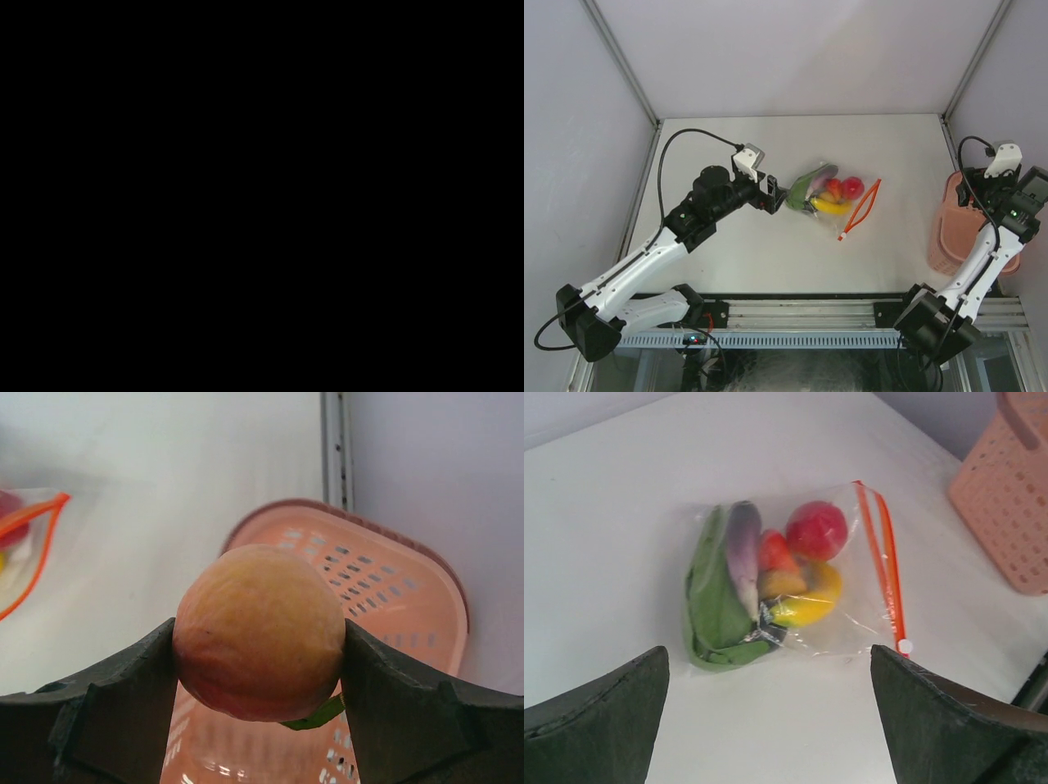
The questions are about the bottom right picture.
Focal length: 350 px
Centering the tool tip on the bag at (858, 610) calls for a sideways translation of 4.6 inches right.
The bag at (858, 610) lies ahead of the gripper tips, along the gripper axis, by 8.7 inches.
